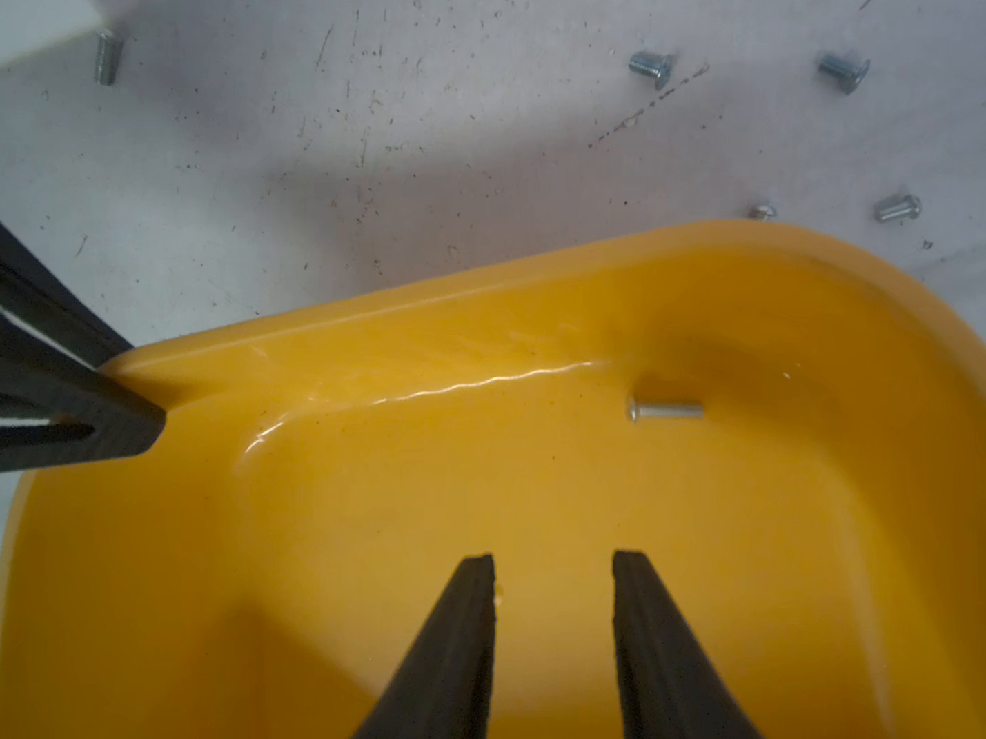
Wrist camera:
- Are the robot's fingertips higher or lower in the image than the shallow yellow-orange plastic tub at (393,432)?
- lower
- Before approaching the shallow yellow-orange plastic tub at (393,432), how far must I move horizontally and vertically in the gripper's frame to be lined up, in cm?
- 6.4 cm to the left and 3.5 cm down
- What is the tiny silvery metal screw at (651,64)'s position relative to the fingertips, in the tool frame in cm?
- 3.8 cm to the right, 8.9 cm up and 14.2 cm forward
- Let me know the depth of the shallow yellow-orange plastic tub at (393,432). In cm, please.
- ~18.9 cm
